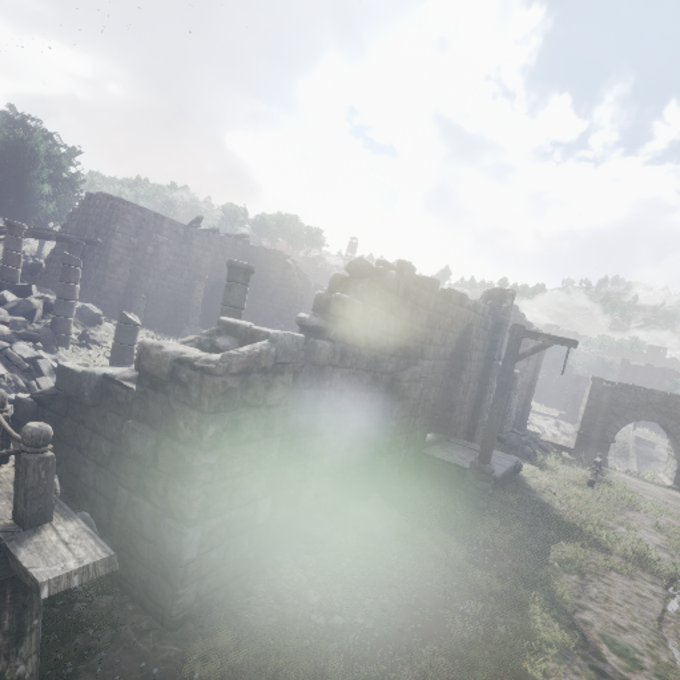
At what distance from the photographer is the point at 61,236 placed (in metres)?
18.6

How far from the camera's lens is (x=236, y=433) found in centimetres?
516

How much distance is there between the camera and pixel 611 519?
37.5 ft

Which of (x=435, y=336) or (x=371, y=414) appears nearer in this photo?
(x=371, y=414)

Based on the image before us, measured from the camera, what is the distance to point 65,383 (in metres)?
6.76

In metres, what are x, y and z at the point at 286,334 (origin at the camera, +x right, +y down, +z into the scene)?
(-0.68, -0.05, 5.54)

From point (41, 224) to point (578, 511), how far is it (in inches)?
1707

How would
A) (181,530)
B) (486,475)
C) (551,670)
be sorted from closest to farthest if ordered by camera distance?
(181,530), (551,670), (486,475)

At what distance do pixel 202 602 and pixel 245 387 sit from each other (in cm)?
276

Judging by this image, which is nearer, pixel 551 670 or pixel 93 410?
pixel 551 670

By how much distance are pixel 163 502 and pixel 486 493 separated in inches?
313

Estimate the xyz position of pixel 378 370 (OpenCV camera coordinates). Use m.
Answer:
(0.82, 0.67, 8.86)

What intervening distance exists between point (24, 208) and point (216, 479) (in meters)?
35.1

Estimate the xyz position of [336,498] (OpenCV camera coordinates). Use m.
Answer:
(-0.07, 3.23, 8.46)

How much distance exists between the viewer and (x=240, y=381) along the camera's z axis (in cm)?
506

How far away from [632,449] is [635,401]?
13159 millimetres

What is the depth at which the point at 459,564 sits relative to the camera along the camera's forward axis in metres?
7.52

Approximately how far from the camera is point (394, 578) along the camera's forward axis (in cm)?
678

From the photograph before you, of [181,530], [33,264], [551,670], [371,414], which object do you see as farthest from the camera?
[33,264]

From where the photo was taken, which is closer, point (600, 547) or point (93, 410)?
point (93, 410)

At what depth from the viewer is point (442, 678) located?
4766 millimetres

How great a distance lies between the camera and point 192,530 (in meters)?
4.80

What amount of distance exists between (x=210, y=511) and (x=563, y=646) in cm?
522
